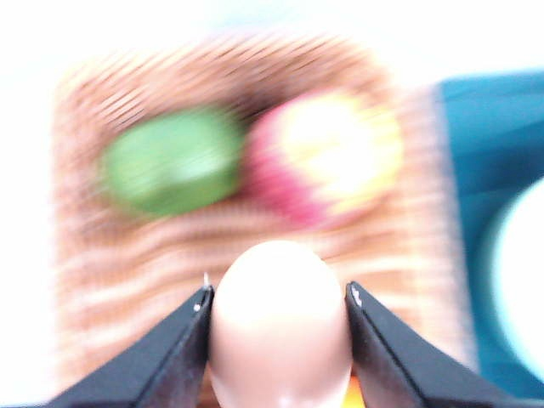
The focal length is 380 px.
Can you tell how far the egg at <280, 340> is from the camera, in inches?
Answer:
That's 3.9in.
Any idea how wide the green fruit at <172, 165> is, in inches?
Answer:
I'd say 2.9in.
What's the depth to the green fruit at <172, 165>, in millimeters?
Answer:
Looks like 197mm.
